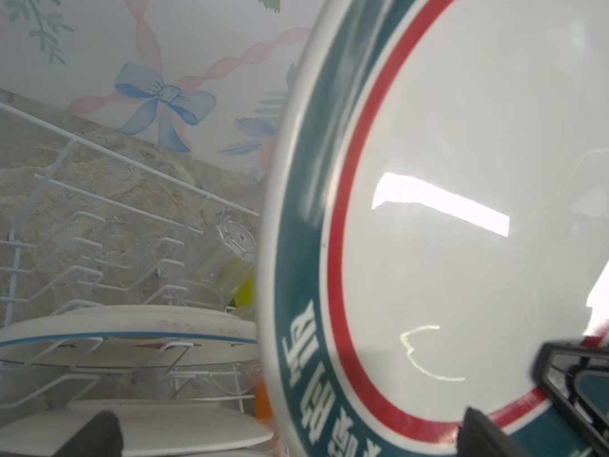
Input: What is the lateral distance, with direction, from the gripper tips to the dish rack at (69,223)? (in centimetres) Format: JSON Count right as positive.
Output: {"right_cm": -23.0}
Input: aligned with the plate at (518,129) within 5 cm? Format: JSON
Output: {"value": false}
